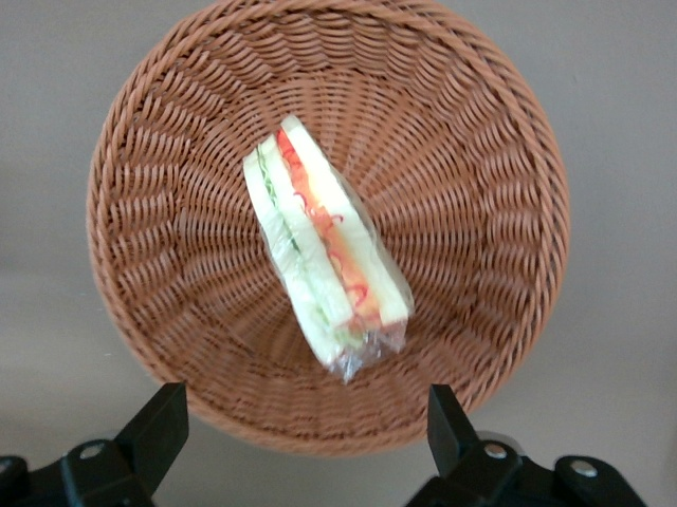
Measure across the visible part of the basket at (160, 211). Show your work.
True size ≈ 28.8 cm
Opposite edges: (88, 227), (568, 227)
Size in the image = 568 - 88 = 480 px
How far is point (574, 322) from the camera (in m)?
0.307
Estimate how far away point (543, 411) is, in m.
0.325
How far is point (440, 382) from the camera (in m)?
0.281
